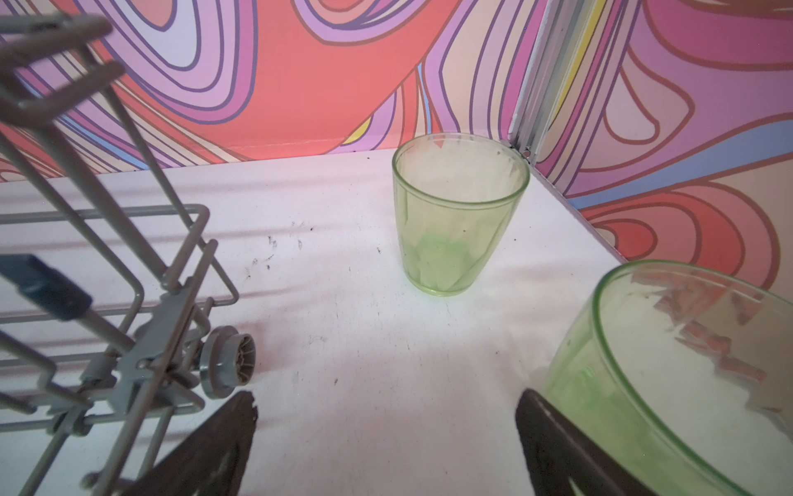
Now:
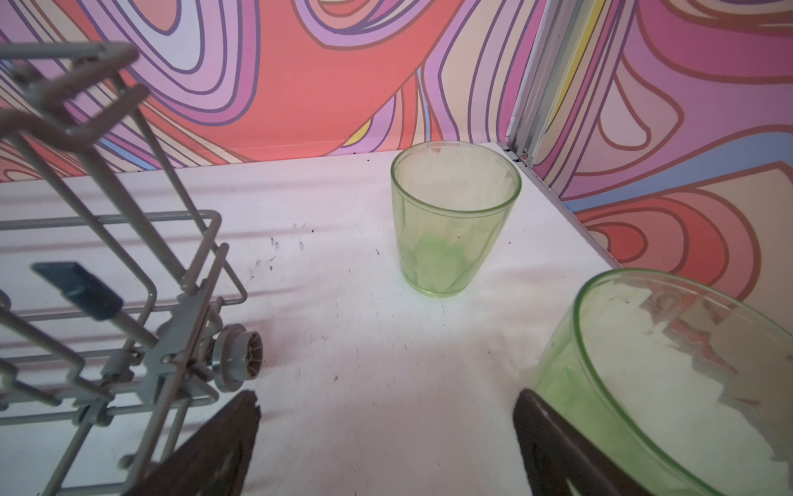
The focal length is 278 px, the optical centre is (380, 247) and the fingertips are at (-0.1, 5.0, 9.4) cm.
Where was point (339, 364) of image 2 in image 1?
[339, 366]
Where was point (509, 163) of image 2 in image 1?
[515, 154]
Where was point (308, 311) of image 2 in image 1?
[307, 312]
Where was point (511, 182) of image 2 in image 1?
[518, 174]
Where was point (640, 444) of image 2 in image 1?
[673, 449]
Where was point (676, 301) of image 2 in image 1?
[699, 295]
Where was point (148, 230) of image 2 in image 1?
[126, 225]
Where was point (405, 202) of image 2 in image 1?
[407, 194]
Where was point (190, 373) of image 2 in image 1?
[169, 379]
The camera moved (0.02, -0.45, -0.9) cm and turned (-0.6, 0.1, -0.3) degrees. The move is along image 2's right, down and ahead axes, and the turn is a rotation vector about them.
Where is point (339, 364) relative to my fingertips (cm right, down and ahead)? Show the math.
In image 1: (339, 366)
Lens distortion: small
Corrected for the turn = (339, 366) rotated by (0.6, -0.1, 0.3) degrees = (338, 362)
Parallax in y = 362 - 364 = -2 px, too small to triangulate
Estimated depth: about 19.0 cm
Right of the camera: about -2.8 cm
Down from the camera: about 7.5 cm
Offset = (right, down, depth) - fingertips = (-2.8, 7.5, 19.0) - (-0.1, 5.0, 9.4) = (-2.7, 2.5, 9.6) cm
Between the fingers? no
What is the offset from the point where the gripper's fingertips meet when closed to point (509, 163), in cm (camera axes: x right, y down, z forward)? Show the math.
In image 1: (515, 154)
Lens distortion: small
Corrected for the turn = (515, 154) rotated by (0.6, -0.1, 0.3) degrees = (515, 152)
Parallax in y = 152 - 163 = -11 px
Pixels from centre = 152 - 247 = -95 px
Depth = (focal length * move down - pixels from centre * move ahead) / parallax = (278 * (-0.45) - (-95) * (-0.9)) / (-11) = (-125.1 - 85.5) / (-11) = -210.6 / (-11) = 19.1 cm
Right of the camera: about 8.9 cm
Down from the camera: about -5.4 cm
Offset = (right, down, depth) - fingertips = (8.9, -5.4, 19.1) - (-0.1, 5.0, 9.4) = (9.0, -10.4, 9.7) cm
Between the fingers? no
